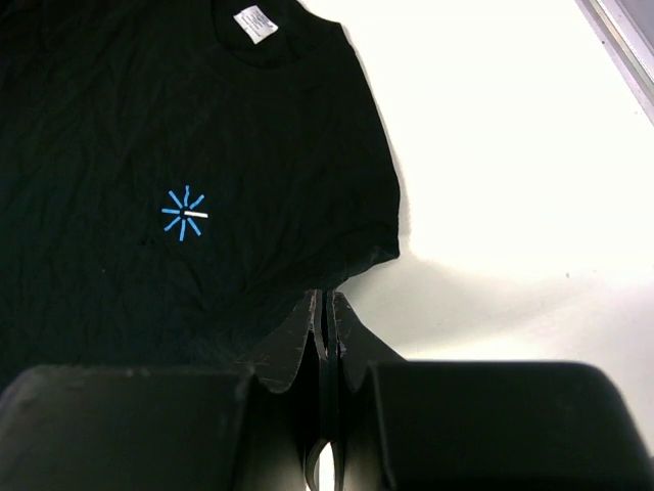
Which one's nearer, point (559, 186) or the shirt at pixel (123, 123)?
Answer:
The closer one is point (559, 186).
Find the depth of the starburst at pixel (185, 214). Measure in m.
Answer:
About 0.387 m.
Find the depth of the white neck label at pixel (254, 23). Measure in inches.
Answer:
Somewhere near 14.6 in.
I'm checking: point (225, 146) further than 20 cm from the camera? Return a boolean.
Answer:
true
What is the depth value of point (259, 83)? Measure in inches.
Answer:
It's roughly 14.5 in from the lens.
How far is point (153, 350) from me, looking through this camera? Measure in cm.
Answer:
The camera is 39.5 cm from point (153, 350).
